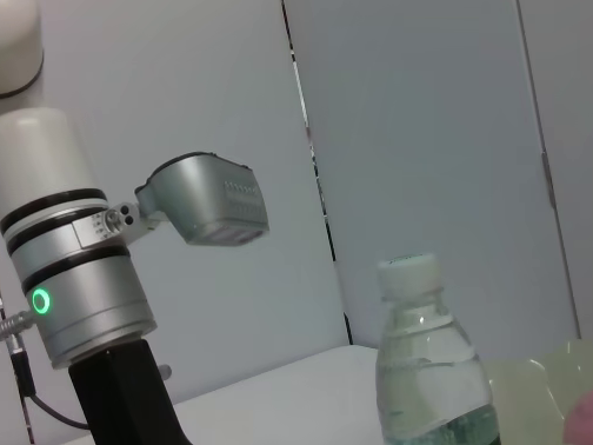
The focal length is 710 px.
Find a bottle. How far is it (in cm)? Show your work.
Location: (439, 423)
Edges: (377, 383), (480, 366)
Apparent size = sqrt((480 - 377)^2 + (383 - 366)^2) = 104 px
Physical size: about 5.3 cm
Distance = focal length * physical size / apparent size = 710 * 5.3 / 104 = 36.2 cm
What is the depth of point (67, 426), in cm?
80.0
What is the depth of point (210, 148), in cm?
88.8
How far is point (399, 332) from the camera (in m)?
0.363
